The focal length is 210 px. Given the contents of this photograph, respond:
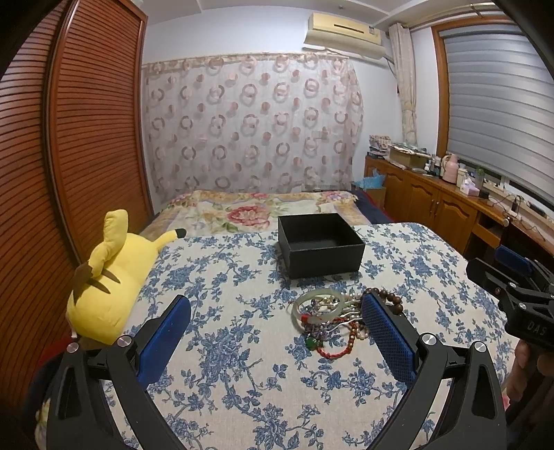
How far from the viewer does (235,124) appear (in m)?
1.885

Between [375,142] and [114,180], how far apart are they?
2.415 m

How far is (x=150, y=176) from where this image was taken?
1.977 meters

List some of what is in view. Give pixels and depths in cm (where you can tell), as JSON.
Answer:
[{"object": "bed", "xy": [263, 211], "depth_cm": 130.6}, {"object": "red cord bracelet", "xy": [334, 351]}, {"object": "pale jade bangle", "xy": [319, 306]}, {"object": "yellow plush toy", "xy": [111, 280], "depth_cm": 44.0}, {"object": "empty black box", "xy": [320, 244]}]

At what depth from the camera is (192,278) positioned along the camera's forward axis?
1.125 feet

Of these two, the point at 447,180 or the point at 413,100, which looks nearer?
the point at 447,180

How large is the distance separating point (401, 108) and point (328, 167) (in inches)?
45.58

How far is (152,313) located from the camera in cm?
26.7

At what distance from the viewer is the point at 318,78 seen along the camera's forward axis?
1.729m

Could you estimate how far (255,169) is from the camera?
2130 mm

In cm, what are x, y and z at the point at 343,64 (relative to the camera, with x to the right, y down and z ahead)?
(71.8, -182.5, 164.8)

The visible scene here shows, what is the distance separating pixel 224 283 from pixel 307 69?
226.8 cm

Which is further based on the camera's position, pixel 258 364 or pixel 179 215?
pixel 179 215

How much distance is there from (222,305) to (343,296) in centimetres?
17.2

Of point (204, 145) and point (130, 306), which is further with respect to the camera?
point (204, 145)

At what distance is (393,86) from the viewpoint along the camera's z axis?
1.767 m

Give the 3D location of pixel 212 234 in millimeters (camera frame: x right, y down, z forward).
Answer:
(-324, -6, 1040)

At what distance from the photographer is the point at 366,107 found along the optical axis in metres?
1.917
